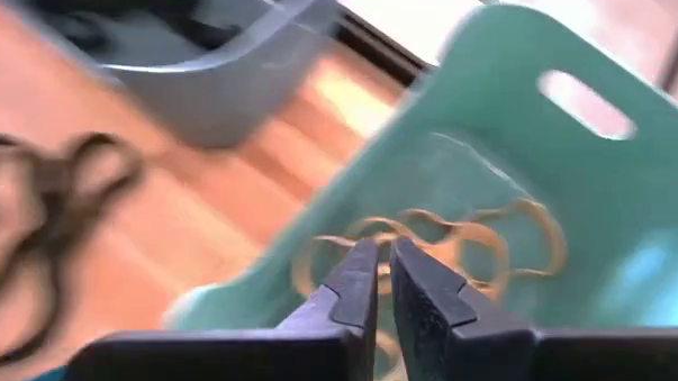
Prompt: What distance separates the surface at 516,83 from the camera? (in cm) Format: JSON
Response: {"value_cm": 23.6}

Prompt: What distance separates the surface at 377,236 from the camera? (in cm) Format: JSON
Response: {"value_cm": 26.0}

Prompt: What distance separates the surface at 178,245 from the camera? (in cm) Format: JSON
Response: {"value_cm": 24.9}

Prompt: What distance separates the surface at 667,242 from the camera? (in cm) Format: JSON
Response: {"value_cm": 20.8}

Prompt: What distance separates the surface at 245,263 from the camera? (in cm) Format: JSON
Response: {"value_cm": 25.1}

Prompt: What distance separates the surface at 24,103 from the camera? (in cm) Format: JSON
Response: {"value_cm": 26.5}

